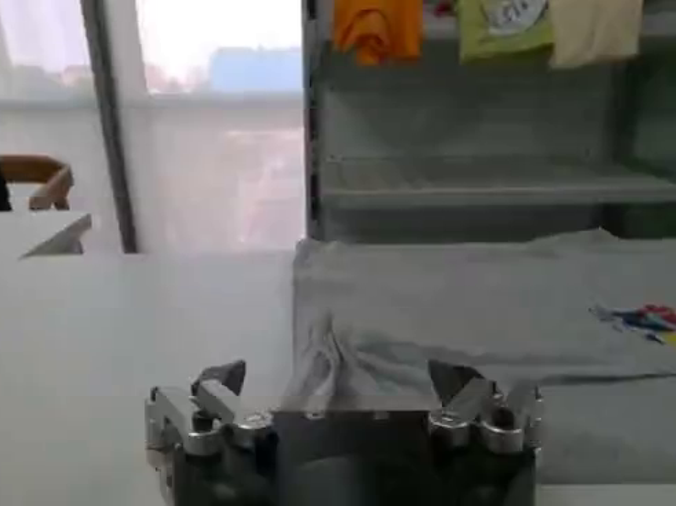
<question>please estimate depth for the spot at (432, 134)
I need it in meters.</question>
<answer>~1.397 meters</answer>
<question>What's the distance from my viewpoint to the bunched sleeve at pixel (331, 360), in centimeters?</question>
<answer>~31.2 centimeters</answer>
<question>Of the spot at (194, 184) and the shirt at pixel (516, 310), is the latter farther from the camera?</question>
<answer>nope</answer>
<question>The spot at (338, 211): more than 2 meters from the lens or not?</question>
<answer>nope</answer>
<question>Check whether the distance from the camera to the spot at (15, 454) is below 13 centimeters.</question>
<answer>nope</answer>
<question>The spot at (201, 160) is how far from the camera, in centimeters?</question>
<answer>~160.1 centimeters</answer>
